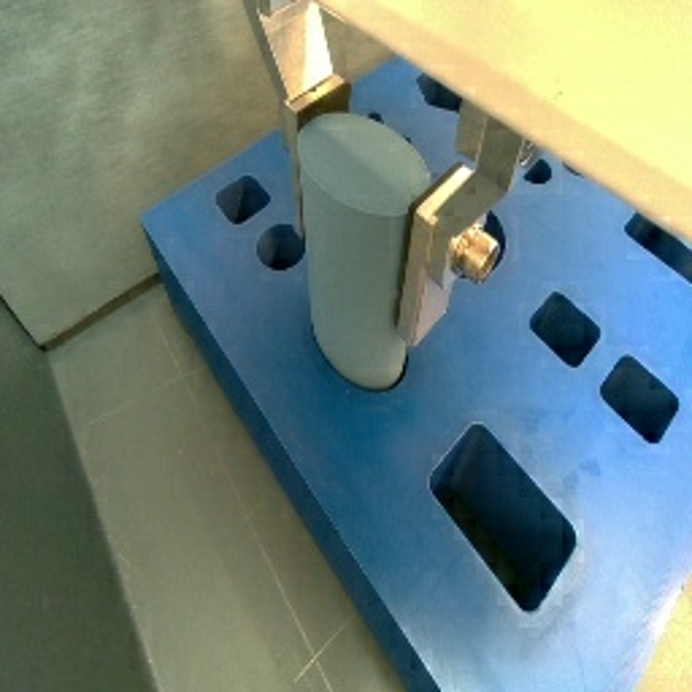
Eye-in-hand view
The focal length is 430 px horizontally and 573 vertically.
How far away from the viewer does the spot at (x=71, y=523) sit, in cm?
17.1
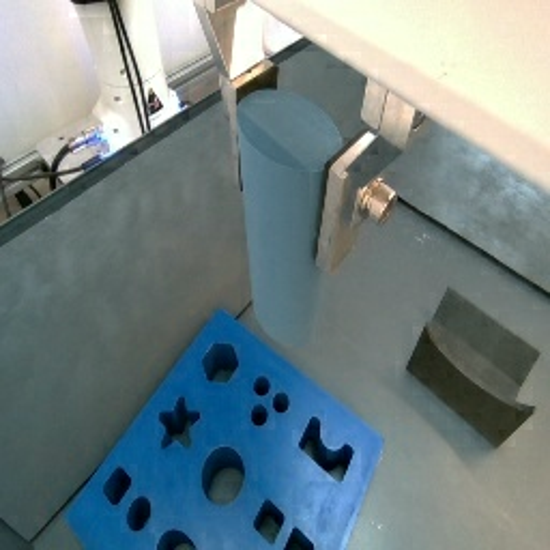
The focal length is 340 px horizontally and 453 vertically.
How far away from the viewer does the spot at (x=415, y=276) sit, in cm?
52.8
